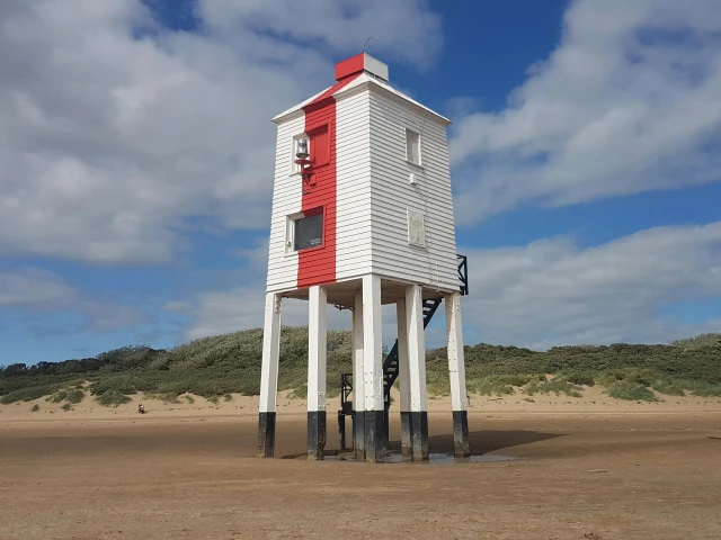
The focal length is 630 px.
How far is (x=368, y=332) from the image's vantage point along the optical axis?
56.0 feet

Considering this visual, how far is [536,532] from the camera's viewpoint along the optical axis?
7187 millimetres

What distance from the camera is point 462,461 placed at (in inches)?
671

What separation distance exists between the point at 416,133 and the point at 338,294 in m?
5.70

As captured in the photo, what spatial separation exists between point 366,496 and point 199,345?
59285mm

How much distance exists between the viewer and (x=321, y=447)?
18.5m

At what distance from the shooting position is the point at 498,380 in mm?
38350

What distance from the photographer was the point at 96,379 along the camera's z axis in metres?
47.4

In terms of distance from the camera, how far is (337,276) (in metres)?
17.8

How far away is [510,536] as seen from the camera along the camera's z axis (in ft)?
23.0

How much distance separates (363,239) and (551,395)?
2327cm

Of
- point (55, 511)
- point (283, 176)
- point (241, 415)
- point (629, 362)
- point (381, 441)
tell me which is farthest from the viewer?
point (629, 362)

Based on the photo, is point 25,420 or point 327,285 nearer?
point 327,285

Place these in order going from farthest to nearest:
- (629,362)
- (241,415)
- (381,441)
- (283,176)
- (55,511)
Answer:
(629,362)
(241,415)
(283,176)
(381,441)
(55,511)

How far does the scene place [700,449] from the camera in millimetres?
17358

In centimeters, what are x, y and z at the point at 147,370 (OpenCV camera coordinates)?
(-1908, 900, 5690)

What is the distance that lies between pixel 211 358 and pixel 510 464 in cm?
4693

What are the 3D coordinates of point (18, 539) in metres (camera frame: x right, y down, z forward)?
(-3.94, 3.11, 7.36)

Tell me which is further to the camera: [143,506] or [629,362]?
[629,362]

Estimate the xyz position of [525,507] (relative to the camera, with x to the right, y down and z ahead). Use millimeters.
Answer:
(2312, 3334, 8811)

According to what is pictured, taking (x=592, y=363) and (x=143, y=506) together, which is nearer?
(x=143, y=506)

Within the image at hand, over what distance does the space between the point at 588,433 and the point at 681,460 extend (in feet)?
28.8

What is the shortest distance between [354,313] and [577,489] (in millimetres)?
11617
